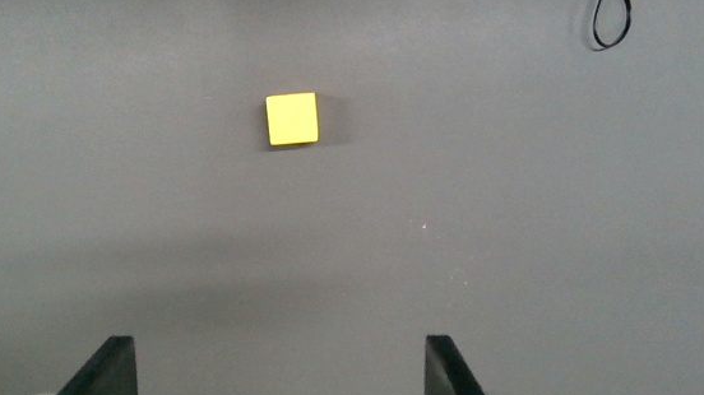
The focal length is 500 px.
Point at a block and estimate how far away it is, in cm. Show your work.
Pixel: (292, 112)
Opposite edges: (290, 95), (294, 143)
Size in the image = √((294 − 290)² + (143 − 95)²) = 48 px
Real size ≈ 5.0 cm
Distance from the camera = focal length × real size / size in the image = 500 × 5.0 / 48 = 52.1 cm
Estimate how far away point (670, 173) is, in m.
0.556
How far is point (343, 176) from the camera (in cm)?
57.1
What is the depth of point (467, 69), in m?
0.545
